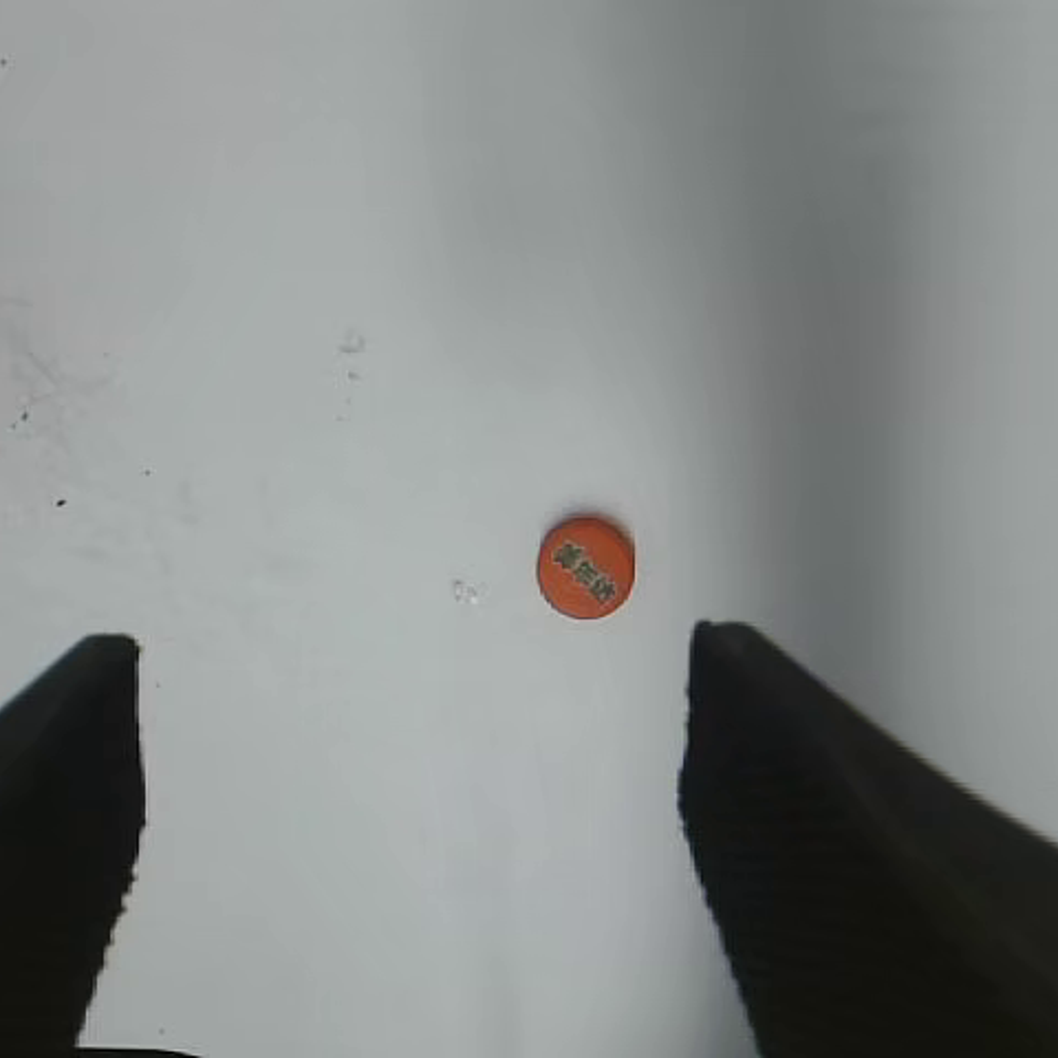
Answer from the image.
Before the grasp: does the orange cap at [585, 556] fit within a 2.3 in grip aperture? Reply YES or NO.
YES
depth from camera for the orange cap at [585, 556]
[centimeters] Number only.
32.3
